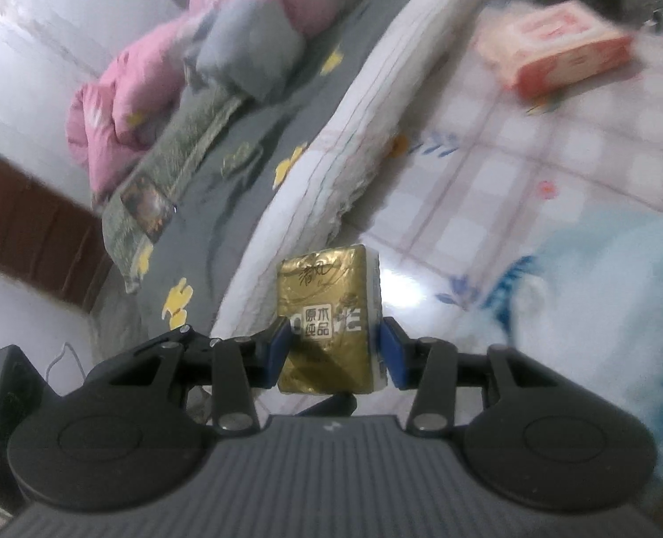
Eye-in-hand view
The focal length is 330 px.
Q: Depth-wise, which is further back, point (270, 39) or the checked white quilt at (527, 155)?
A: Point (270, 39).
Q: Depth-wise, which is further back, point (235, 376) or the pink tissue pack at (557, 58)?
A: The pink tissue pack at (557, 58).
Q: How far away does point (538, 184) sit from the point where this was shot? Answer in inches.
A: About 10.6 in.
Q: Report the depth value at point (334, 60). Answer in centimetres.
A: About 47.8 cm.
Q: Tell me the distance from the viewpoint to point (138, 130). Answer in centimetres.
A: About 85.7 cm.
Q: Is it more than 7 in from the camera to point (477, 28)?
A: Yes.
